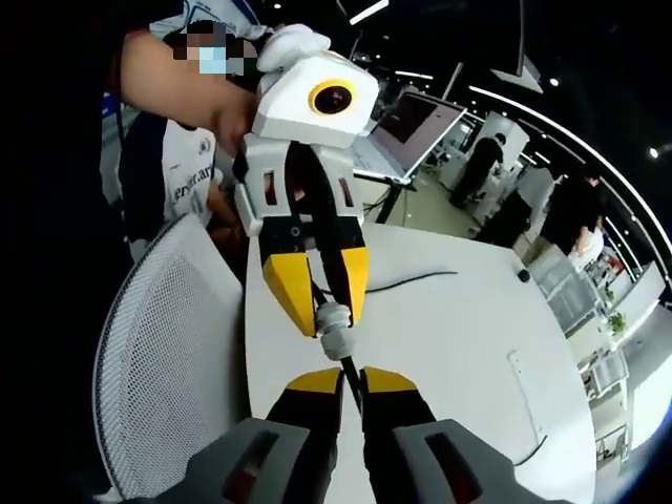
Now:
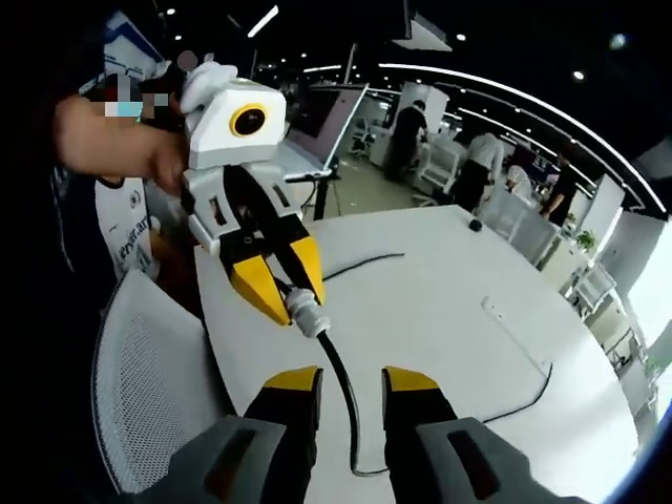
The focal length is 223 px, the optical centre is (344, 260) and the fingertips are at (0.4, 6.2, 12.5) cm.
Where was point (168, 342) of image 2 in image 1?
[203, 301]
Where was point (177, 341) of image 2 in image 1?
[213, 303]
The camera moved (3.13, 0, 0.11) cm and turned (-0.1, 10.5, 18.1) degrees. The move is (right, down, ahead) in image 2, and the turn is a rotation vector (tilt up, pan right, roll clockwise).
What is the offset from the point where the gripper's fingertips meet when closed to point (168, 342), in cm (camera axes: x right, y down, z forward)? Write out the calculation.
Match in image 1: (203, 301)
Lens distortion: too large to triangulate
Estimated depth ≈ 20.7 cm
Right of the camera ≈ -22.9 cm
Down from the camera ≈ 10.7 cm
From the fingertips = (right, down, depth) - fingertips = (-22.9, 10.7, 20.7) - (0.4, 6.2, 12.5) = (-23.3, 4.5, 8.2) cm
Between the fingers? no
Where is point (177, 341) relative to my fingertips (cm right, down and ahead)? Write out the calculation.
Match in image 1: (213, 303)
Lens distortion: too large to triangulate
Estimated depth ≈ 22.9 cm
Right of the camera ≈ -23.1 cm
Down from the camera ≈ 11.2 cm
From the fingertips = (right, down, depth) - fingertips = (-23.1, 11.2, 22.9) - (0.4, 6.2, 12.5) = (-23.5, 5.0, 10.4) cm
Between the fingers? no
